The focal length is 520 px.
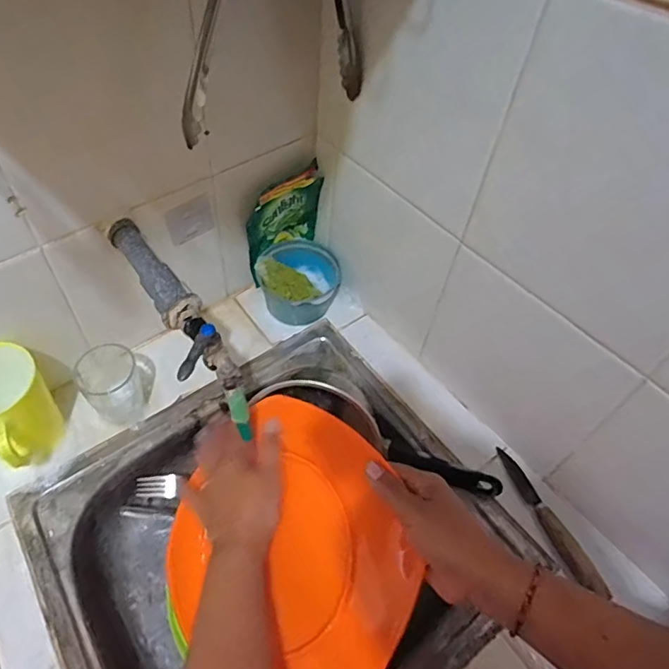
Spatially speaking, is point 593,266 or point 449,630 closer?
point 593,266

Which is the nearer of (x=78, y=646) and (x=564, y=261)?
(x=564, y=261)

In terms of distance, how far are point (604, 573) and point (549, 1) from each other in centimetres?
54.3

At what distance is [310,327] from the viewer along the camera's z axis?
73.6 cm

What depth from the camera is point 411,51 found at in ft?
1.476

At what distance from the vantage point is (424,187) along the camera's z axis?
1.749 feet

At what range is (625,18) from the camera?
31.5 centimetres

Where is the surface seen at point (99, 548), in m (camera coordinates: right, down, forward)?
(-0.278, 0.246, 0.623)

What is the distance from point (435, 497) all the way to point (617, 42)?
361 mm

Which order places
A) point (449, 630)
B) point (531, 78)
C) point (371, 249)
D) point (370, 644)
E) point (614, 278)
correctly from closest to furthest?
point (531, 78)
point (614, 278)
point (370, 644)
point (449, 630)
point (371, 249)

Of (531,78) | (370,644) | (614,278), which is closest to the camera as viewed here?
(531,78)

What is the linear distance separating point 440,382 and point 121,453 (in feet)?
1.327

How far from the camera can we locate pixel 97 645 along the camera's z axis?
1.704 ft

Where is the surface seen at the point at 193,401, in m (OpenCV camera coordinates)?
(-0.182, 0.080, 0.660)

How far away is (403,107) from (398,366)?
0.346 meters

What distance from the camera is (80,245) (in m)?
0.510

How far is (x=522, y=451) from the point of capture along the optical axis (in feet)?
2.133

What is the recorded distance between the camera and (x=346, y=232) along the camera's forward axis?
0.695 metres

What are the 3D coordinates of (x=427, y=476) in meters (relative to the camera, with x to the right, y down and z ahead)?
(0.080, 0.122, 0.489)

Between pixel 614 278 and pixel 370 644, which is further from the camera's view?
pixel 370 644

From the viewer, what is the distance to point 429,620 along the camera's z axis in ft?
1.803

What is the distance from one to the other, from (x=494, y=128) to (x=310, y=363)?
0.393m

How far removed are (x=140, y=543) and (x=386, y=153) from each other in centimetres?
54.9
